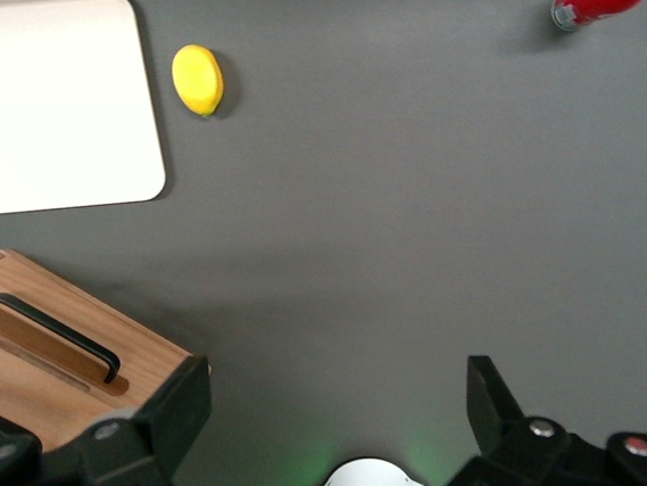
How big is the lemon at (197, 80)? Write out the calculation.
Real size: about 8.3 cm
Edges: (183, 47), (212, 112)
Apparent size = sqrt((212 - 183)^2 + (112 - 47)^2) = 71 px
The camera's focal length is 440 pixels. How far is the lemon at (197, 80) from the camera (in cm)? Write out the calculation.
Depth = focal length * real size / apparent size = 440 * 8.3 / 71 = 51.4 cm
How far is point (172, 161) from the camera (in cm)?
59.5
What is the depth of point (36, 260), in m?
0.626
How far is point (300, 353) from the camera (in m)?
0.662
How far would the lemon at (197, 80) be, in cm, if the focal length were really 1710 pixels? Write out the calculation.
Depth = focal length * real size / apparent size = 1710 * 8.3 / 71 = 199.9 cm
